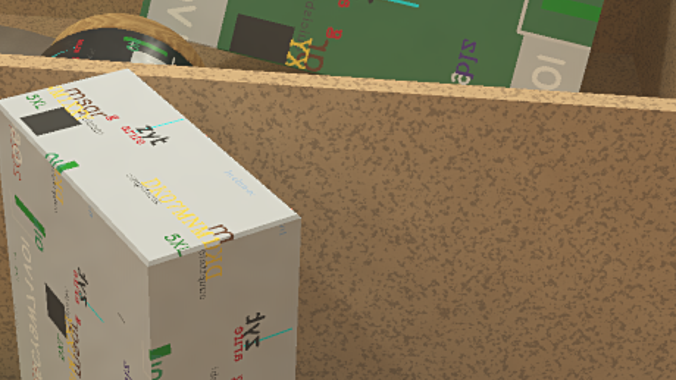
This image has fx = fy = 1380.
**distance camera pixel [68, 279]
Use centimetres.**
35.1 cm.

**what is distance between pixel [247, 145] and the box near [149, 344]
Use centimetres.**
10.7 cm.

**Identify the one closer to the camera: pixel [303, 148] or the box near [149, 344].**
The box near [149, 344].

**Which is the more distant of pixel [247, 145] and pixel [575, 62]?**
Pixel [575, 62].

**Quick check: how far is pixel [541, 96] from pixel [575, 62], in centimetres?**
27.8 cm.

